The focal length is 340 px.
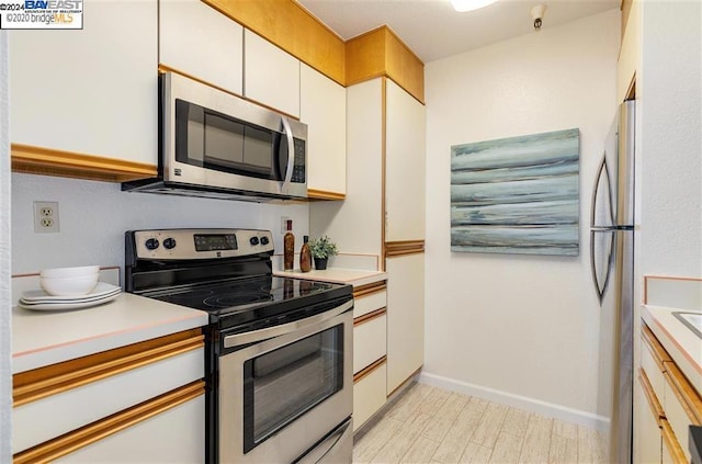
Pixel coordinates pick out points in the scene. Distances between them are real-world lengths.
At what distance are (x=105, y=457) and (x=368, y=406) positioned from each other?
53.1 inches

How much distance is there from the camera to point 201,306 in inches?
48.9

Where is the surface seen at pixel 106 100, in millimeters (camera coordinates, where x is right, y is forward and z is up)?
(-824, 1164, 445)

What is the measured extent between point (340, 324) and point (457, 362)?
4.21 feet

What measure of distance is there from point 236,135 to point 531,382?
231 centimetres

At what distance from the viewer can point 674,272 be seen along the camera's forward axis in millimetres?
1287

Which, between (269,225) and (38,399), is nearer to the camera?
(38,399)

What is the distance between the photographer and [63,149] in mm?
1068

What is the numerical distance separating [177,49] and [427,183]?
1828 mm

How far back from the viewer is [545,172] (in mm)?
2152

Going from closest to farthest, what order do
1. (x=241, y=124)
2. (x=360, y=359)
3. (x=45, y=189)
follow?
(x=45, y=189)
(x=241, y=124)
(x=360, y=359)

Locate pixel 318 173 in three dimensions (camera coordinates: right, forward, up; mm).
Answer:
(-193, 2057, 347)

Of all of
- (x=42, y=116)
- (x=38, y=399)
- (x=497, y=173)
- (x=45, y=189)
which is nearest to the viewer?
(x=38, y=399)

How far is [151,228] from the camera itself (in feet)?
5.19

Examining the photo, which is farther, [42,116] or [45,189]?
[45,189]

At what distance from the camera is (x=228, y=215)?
6.27 feet

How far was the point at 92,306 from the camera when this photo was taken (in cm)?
117

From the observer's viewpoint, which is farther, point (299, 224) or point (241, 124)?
point (299, 224)

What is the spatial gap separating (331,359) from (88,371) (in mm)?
996

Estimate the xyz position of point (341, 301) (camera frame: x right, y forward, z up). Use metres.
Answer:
(-0.05, 1.67, -0.33)

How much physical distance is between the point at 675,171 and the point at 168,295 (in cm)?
205

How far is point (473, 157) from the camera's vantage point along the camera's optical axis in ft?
7.88

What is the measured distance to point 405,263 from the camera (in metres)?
2.36
